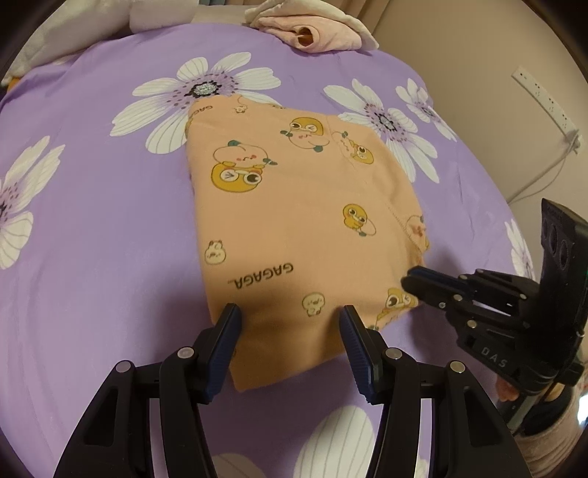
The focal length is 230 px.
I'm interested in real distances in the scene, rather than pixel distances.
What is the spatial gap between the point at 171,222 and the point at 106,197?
71 millimetres

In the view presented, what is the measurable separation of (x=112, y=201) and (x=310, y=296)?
17.1 centimetres

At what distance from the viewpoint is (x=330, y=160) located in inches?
7.21

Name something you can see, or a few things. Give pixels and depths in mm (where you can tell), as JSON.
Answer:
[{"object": "folded peach duck-print garment", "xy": [294, 221], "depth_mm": 136}, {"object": "purple bedspread", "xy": [91, 221]}]

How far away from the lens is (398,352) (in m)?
0.076

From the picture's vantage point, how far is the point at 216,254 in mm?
121

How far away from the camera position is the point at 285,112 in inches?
7.73

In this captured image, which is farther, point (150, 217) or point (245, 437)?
point (150, 217)

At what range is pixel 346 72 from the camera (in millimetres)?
341

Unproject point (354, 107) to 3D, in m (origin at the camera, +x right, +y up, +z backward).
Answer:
(0.098, 0.229, -0.297)

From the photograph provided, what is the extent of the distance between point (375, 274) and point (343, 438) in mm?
112

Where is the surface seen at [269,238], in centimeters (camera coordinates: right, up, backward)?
(-1.3, 0.8, -12.8)

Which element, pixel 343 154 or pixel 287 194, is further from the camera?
pixel 343 154

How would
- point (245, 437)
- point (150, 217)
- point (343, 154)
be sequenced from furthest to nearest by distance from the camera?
point (343, 154) → point (150, 217) → point (245, 437)

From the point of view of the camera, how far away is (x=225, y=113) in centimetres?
16.8

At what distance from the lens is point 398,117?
0.353m

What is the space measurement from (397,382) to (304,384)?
0.074 meters

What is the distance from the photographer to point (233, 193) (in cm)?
13.4
